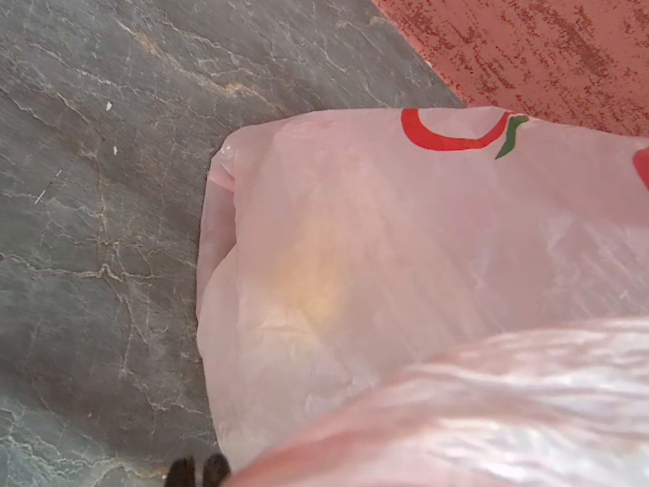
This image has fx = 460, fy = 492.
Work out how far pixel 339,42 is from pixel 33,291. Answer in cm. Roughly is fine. Approx. 40 centimeters.
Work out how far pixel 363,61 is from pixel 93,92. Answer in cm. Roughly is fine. Approx. 33 centimeters.
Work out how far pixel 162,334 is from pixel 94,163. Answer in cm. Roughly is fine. Approx. 10 centimeters.
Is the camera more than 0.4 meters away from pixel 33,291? No.
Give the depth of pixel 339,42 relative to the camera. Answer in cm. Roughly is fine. Approx. 50 centimeters.
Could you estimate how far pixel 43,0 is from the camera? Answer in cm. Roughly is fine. Approx. 25 centimeters.
